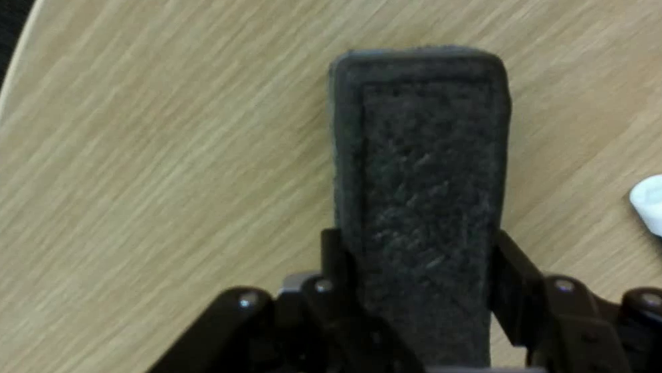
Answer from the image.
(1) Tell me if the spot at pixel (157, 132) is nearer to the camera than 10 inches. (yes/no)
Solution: yes
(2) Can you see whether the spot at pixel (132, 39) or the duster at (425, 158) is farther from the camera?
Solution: the spot at pixel (132, 39)
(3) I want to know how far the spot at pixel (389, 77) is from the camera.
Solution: about 13.5 centimetres
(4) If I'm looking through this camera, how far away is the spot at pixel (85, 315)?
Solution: about 20.2 centimetres
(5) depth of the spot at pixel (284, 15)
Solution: about 16.6 centimetres
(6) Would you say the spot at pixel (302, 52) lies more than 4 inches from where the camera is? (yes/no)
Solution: yes
